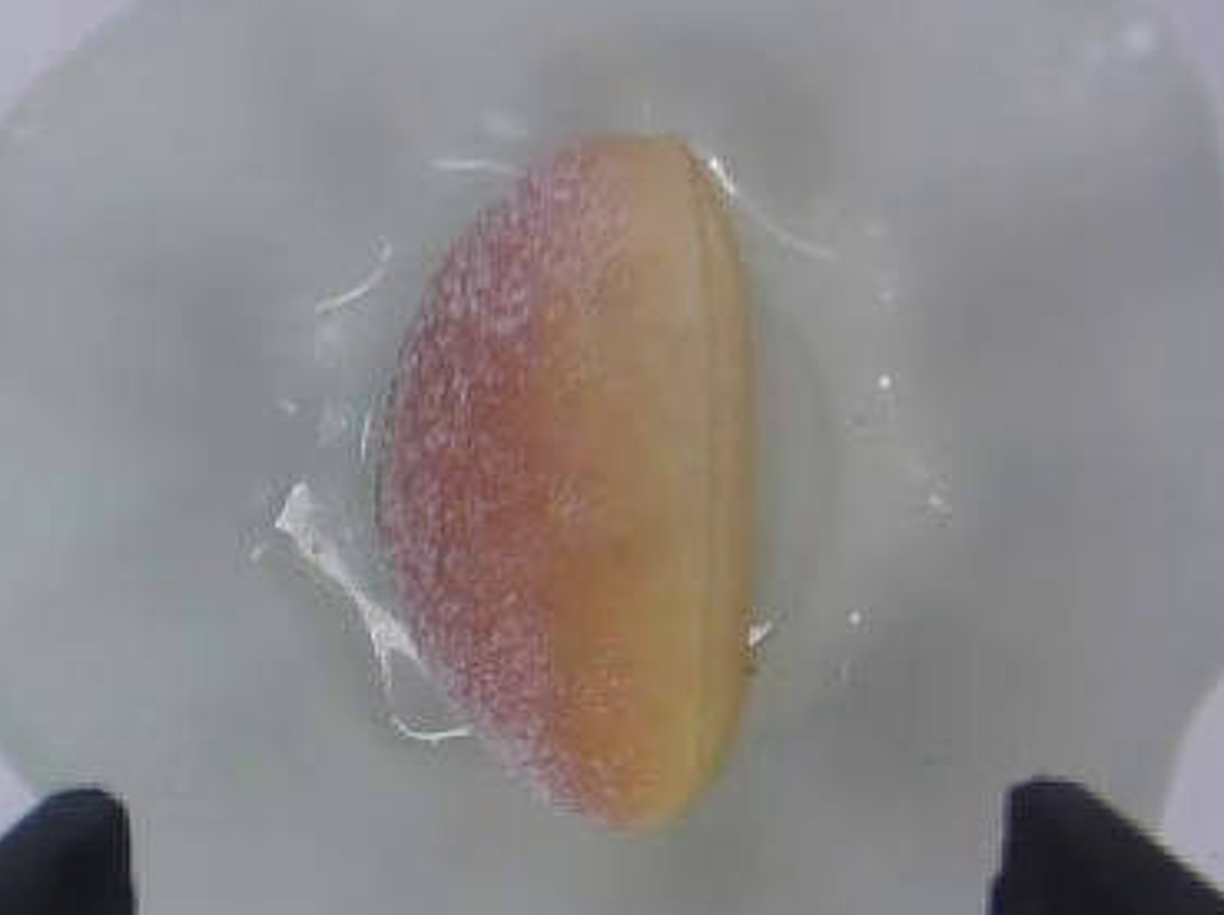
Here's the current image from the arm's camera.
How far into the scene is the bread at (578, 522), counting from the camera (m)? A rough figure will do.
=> Approx. 0.25 meters.
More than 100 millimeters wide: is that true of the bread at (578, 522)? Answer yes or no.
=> No.
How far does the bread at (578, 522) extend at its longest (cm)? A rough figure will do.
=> Approx. 11 centimeters.
